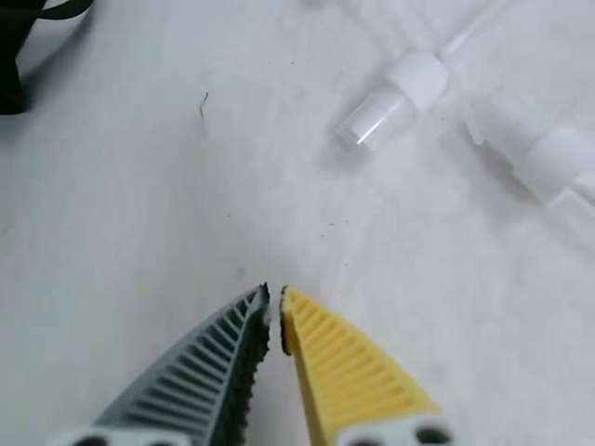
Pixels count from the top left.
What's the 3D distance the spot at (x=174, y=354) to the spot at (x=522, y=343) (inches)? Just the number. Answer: 4.5
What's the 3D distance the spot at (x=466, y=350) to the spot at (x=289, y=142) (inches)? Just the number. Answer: 4.3
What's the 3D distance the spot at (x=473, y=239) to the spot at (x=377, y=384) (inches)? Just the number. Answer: 3.3
